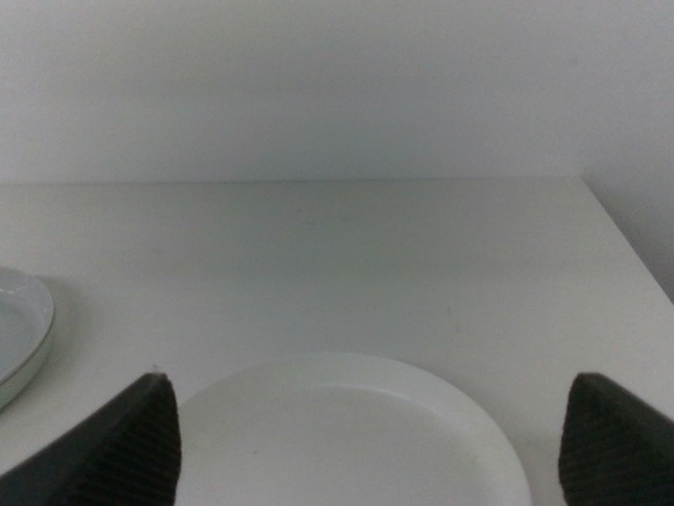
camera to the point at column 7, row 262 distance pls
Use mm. 508 millimeters
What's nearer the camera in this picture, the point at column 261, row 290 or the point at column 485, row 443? The point at column 485, row 443
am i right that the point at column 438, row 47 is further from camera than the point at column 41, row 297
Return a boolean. True
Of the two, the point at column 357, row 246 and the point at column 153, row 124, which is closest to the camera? The point at column 357, row 246
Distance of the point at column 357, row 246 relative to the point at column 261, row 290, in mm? 96 millimeters
